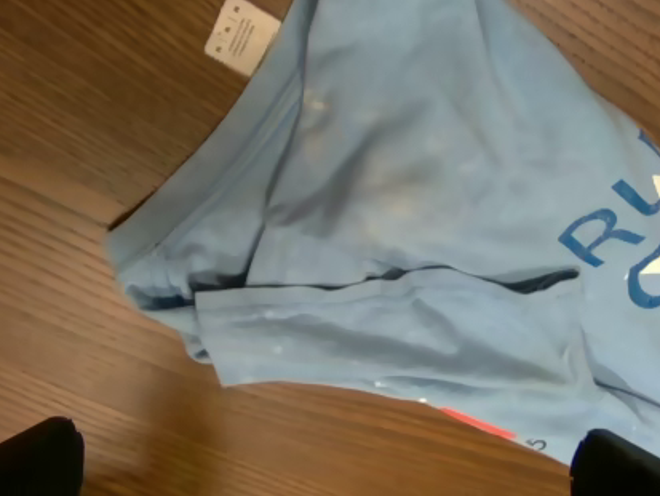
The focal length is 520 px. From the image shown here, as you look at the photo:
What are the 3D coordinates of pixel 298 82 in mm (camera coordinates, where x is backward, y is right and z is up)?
(-232, -14, 73)

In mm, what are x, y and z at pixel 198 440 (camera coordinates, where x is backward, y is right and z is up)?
(-320, -82, -120)

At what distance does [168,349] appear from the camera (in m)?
0.288

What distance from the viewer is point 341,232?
263 mm

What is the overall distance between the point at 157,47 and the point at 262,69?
4.5 cm

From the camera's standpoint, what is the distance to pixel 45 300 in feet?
0.883

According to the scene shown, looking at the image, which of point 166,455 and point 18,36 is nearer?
point 18,36

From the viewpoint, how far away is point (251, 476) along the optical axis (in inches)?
13.26

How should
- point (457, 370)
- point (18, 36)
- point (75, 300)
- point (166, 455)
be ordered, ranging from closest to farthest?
point (18, 36)
point (75, 300)
point (457, 370)
point (166, 455)

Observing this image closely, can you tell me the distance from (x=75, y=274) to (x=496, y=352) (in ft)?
0.753

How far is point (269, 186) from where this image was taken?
25.0 centimetres

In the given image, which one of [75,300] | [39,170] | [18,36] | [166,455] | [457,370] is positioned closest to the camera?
[18,36]

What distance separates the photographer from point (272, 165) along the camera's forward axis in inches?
9.72

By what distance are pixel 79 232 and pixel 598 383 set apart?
30.1 centimetres

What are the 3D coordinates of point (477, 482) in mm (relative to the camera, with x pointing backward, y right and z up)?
(-356, 103, -164)

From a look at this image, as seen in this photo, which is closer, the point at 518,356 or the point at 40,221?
the point at 40,221

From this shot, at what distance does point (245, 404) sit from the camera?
1.016ft

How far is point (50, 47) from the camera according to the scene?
0.219 metres

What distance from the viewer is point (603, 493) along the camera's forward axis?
0.275 ft

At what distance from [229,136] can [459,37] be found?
111 mm

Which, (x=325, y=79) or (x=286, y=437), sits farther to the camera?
(x=286, y=437)

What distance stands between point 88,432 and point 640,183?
0.336m

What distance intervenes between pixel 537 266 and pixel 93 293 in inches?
9.22
